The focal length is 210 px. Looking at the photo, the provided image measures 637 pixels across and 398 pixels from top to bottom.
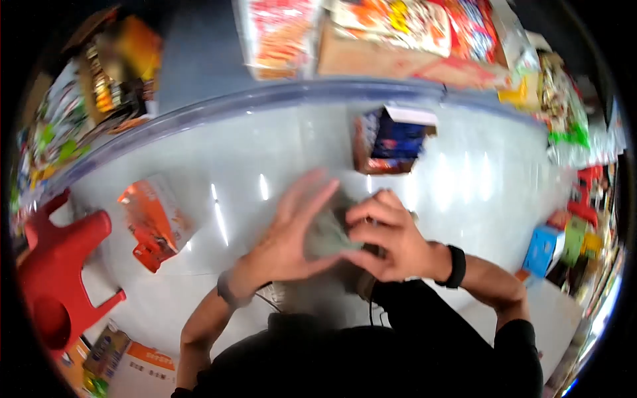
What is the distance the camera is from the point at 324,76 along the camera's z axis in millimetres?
265

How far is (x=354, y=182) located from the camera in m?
0.492

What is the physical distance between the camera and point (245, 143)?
0.417 metres

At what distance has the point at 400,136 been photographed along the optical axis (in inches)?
14.37

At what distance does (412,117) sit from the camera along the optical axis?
0.986 feet

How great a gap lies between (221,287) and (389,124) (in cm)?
39.6

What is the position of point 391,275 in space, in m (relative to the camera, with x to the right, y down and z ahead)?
(0.082, 0.089, 0.218)

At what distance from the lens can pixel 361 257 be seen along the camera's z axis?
22.7 cm

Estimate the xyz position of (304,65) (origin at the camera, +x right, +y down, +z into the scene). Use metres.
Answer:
(-0.021, -0.174, 0.222)

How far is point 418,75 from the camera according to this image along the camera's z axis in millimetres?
259

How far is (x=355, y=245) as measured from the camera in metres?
0.225

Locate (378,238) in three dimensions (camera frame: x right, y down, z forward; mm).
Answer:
(60, 41, 206)

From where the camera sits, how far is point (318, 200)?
227 millimetres

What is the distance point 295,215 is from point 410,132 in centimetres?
28.5
